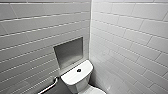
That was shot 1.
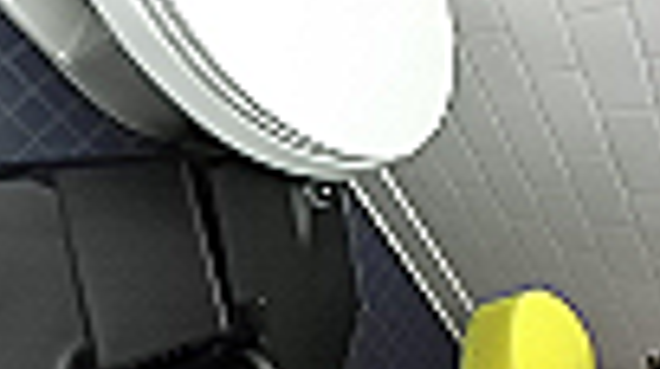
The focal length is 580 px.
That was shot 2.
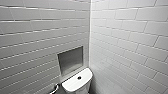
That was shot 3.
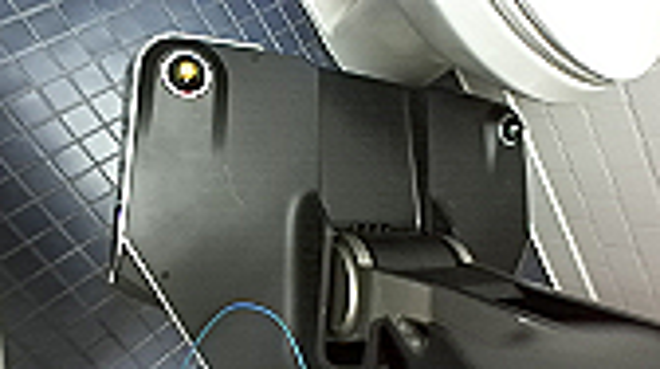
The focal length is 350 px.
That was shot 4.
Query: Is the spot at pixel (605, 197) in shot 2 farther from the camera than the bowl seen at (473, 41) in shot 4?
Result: yes
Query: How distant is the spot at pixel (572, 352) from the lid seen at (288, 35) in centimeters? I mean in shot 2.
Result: 42.4
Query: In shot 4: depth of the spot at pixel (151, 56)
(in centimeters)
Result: 40.0
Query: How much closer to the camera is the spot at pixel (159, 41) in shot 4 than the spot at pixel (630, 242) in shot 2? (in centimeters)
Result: 56.2
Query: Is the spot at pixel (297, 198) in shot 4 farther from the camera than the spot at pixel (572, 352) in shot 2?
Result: no
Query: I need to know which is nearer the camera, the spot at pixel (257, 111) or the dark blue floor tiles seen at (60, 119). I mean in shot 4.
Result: spot at pixel (257, 111)
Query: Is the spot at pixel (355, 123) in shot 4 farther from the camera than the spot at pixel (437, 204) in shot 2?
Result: no
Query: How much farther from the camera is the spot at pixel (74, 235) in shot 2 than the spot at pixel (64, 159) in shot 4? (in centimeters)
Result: 11.8
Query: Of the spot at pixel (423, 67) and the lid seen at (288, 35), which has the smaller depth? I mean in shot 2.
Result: lid seen at (288, 35)
